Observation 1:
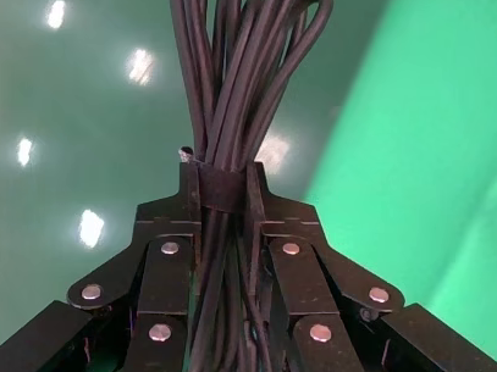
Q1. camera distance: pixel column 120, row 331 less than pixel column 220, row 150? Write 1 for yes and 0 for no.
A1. 1

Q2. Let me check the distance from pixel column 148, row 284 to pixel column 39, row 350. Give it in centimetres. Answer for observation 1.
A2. 2.6cm

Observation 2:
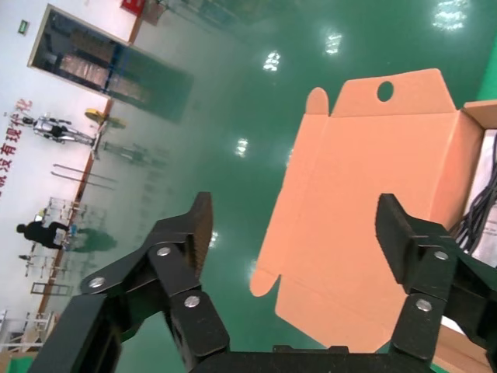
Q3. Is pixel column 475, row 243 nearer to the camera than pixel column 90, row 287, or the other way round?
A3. pixel column 90, row 287

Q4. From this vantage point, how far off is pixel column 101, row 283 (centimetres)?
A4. 10.2cm

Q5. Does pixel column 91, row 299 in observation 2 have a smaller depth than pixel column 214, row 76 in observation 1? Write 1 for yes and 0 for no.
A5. 1

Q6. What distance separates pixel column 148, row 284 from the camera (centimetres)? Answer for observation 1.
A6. 10.8cm

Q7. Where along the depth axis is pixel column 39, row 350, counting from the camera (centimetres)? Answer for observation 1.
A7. 8.9cm

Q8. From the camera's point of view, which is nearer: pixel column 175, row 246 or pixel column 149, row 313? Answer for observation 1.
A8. pixel column 149, row 313

